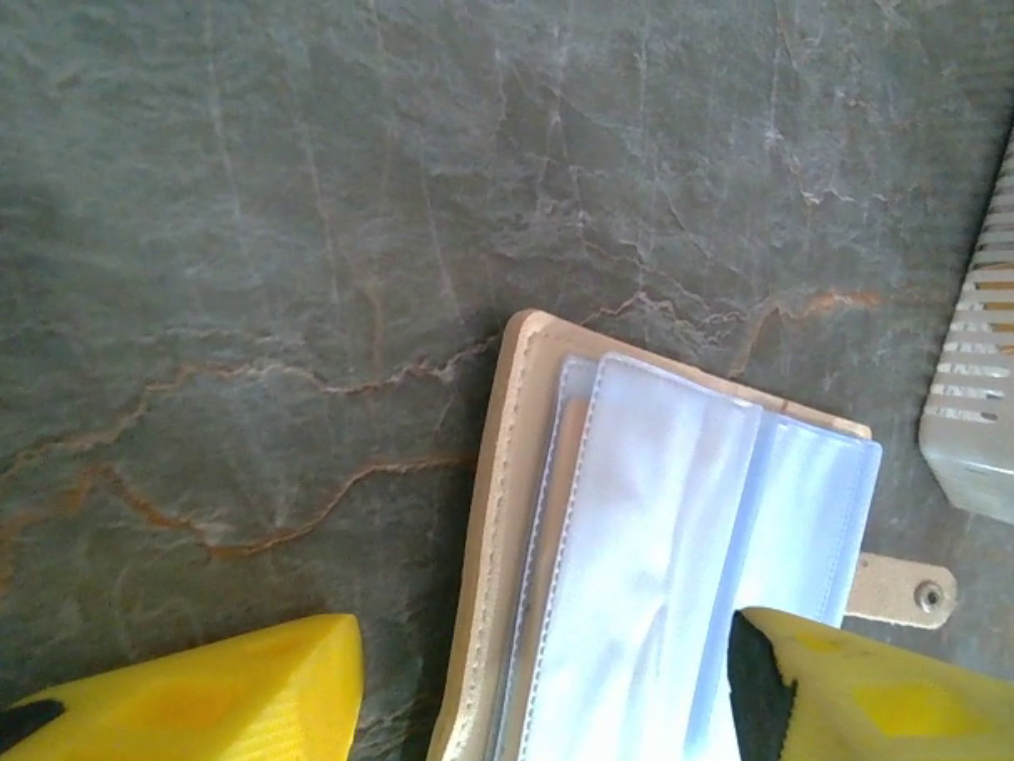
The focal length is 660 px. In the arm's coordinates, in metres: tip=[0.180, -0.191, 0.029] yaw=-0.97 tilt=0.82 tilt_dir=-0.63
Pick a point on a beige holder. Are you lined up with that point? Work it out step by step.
Beige holder: at (501, 553)
Spot straight below the gripper: (476, 613)
Gap right in the image ≈ 0.006 m
Gap up in the image ≈ 0.008 m
Image right, in the arm's axes = (cos(yaw), sin(yaw)) = (cos(-0.97), sin(-0.97)) = (0.565, -0.825)
Image up, in the arm's axes = (-sin(yaw), cos(yaw)) = (0.825, 0.565)
Move = gap right × image right + gap up × image up = 0.006 × (0.565, -0.825) + 0.008 × (0.825, 0.565) = (0.010, 0.000) m
Goal = tip + move = (0.180, -0.191) + (0.010, 0.000) = (0.190, -0.191) m
Length of the move = √(0.010² + 0.000²) = 0.010 m
Lined up (within 0.02 m)? 0.010 < 0.02, so yes
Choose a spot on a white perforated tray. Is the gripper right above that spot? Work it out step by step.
White perforated tray: at (1001, 383)
Spot straight below the gripper: (476, 613)
Gap right in the image ≈ 0.239 m
Gap up in the image ≈ 0.006 m
Image right, in the arm's axes = (cos(yaw), sin(yaw)) = (cos(-0.97), sin(-0.97)) = (0.565, -0.825)
Image up, in the arm's axes = (-sin(yaw), cos(yaw)) = (0.825, 0.565)
Move = gap right × image right + gap up × image up = 0.239 × (0.565, -0.825) + 0.006 × (0.825, 0.565) = (0.140, -0.194) m
Goal = tip + move = (0.180, -0.191) + (0.140, -0.194) = (0.320, -0.385) m
Length of the move = √(0.140² + (-0.194)²) = 0.239 m
Lined up (within 0.02 m)? 0.239 ≥ 0.02, so no
